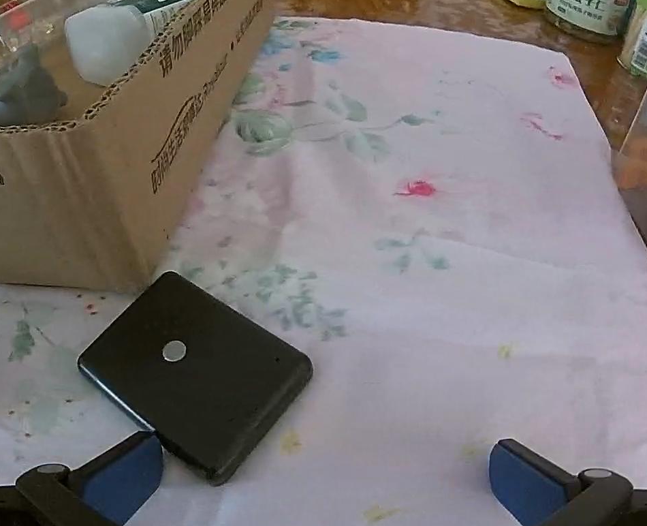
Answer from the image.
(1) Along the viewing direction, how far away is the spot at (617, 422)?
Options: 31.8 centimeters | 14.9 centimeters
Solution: 14.9 centimeters
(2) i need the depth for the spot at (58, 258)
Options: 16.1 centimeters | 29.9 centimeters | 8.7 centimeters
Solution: 16.1 centimeters
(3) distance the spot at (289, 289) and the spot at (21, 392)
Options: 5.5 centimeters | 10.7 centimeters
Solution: 10.7 centimeters
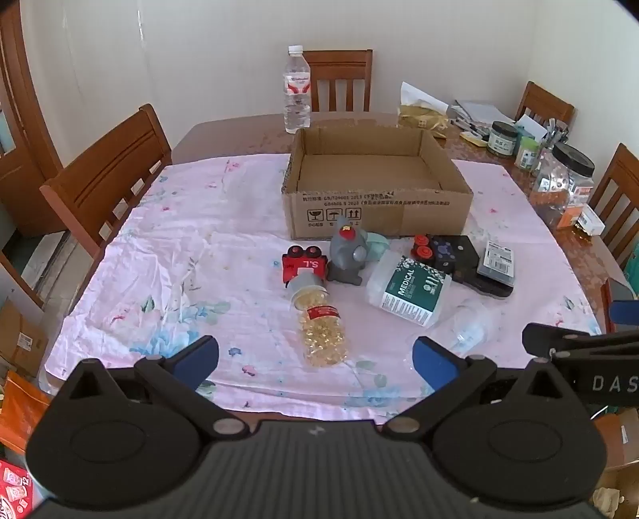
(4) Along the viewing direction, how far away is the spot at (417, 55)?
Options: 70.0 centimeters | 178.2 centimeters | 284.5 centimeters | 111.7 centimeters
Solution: 111.7 centimeters
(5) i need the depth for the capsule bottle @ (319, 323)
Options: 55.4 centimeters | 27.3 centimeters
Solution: 27.3 centimeters
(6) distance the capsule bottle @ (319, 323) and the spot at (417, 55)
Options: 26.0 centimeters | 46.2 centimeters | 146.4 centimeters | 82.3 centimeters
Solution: 146.4 centimeters
